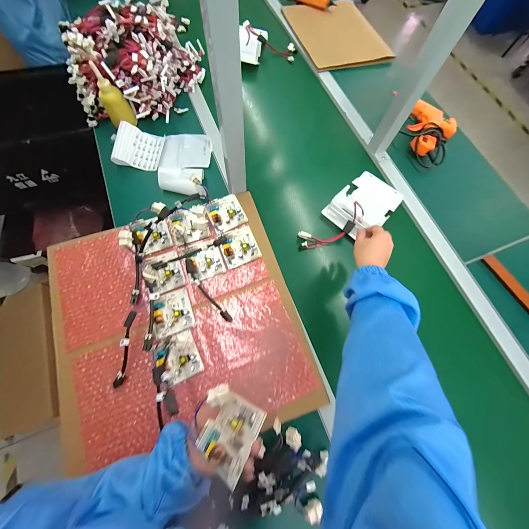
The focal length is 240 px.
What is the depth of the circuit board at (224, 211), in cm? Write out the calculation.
Edge pixels: (218, 198), (233, 229)
Actual size ≈ 8.4 cm
Size in pixels = √((233 − 218)² + (229 − 198)²) = 34 px
Depth = focal length × actual size / size in pixels = 240 × 8.4 / 34 = 59.3 cm
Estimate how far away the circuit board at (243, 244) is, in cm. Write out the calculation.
Edge pixels: (222, 257), (256, 242)
Actual size ≈ 8.7 cm
Size in pixels = √((256 − 222)² + (257 − 242)²) = 37 px
Depth = focal length × actual size / size in pixels = 240 × 8.7 / 37 = 56.4 cm
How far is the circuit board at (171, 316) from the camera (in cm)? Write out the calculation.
Edge pixels: (153, 328), (193, 313)
Actual size ≈ 9.0 cm
Size in pixels = √((193 − 153)² + (328 − 313)²) = 43 px
Depth = focal length × actual size / size in pixels = 240 × 9.0 / 43 = 50.2 cm
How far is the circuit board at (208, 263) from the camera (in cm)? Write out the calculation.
Edge pixels: (196, 268), (222, 257)
Actual size ≈ 6.4 cm
Size in pixels = √((222 − 196)² + (268 − 257)²) = 28 px
Depth = focal length × actual size / size in pixels = 240 × 6.4 / 28 = 54.9 cm
